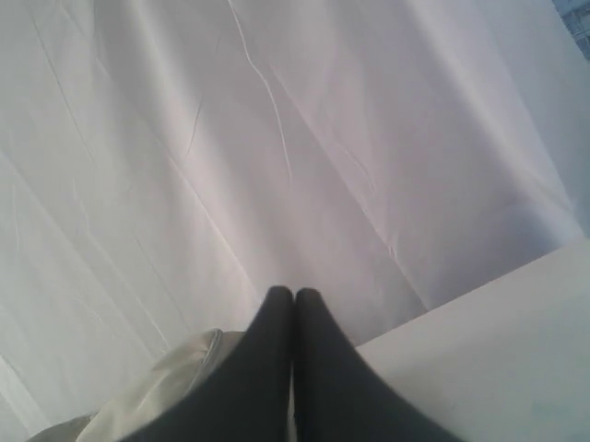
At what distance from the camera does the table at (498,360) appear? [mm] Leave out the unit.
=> 526
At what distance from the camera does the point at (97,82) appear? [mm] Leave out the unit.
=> 826
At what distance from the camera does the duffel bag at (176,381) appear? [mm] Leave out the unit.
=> 410
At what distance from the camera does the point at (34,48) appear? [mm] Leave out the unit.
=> 829
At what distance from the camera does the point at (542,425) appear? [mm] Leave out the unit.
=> 406
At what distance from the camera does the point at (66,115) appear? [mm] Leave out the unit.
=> 838
